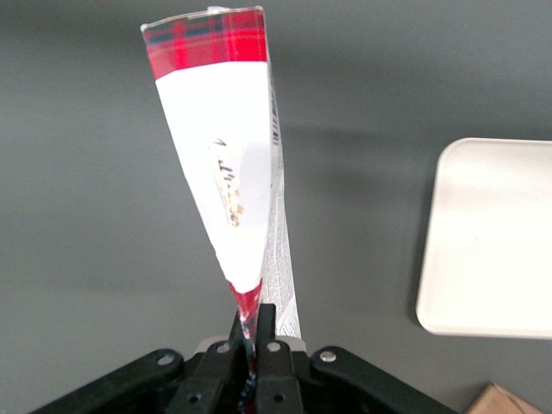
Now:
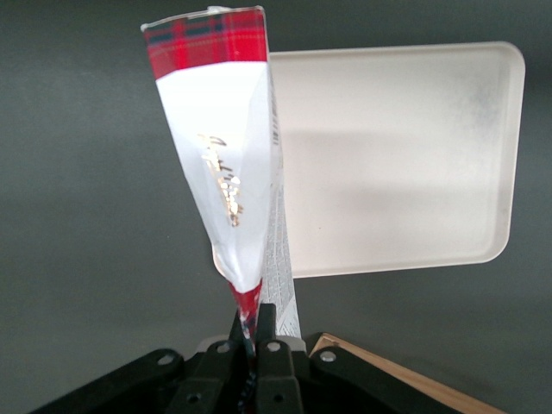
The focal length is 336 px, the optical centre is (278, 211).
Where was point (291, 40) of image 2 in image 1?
[531, 127]
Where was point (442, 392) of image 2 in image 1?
out of view
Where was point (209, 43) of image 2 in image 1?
moved
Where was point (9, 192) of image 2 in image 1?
hidden
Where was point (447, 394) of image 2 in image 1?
out of view
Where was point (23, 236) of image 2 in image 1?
hidden
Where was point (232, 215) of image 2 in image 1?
moved
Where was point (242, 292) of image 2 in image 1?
moved
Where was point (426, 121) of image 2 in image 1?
out of view
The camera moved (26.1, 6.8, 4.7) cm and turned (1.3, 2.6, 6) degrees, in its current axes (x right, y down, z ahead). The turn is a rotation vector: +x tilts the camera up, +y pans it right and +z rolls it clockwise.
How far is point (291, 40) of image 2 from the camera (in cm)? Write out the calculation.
Same point in image 1: (531, 127)
Lens distortion: small
Without the rotation = (531, 127) rotated by (-1.3, -2.6, -6) degrees = (497, 113)
Parallax in x = 497 - 291 = 206 px
Pixels from centre = 497 - 278 = 219 px
Depth = (focal length * move right - pixels from centre * move ahead) / parallax = (336 * 26.1 - 219 * 4.7) / 206 = (8769.6 - 1029.3) / 206 = 7740.3 / 206 = 37.6 cm
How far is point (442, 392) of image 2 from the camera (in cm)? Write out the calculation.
Same point in image 1: out of view, so can't triangulate
Depth ~ 47.2 cm
